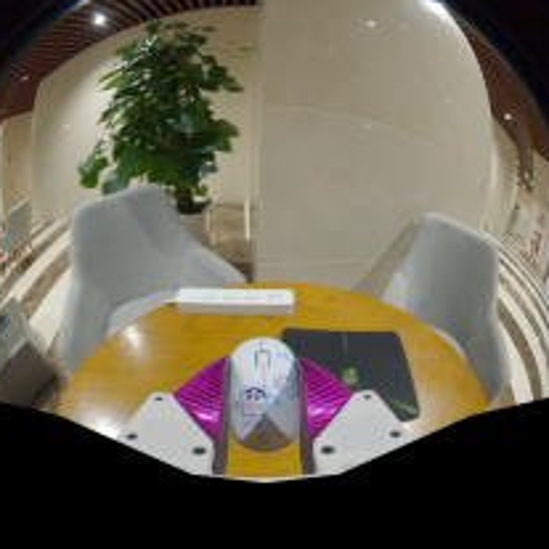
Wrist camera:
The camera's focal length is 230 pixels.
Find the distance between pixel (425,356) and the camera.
About 0.371 metres

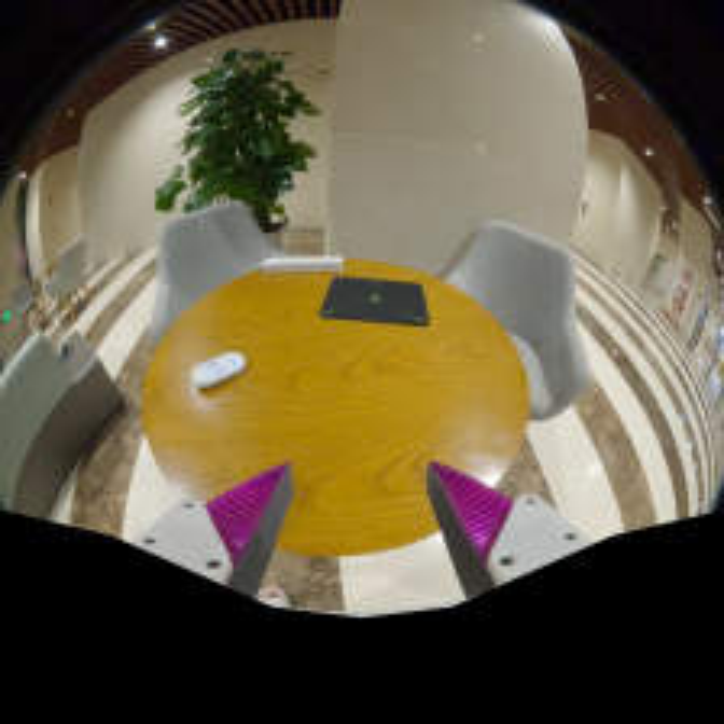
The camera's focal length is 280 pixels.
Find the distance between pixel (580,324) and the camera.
About 2.299 metres

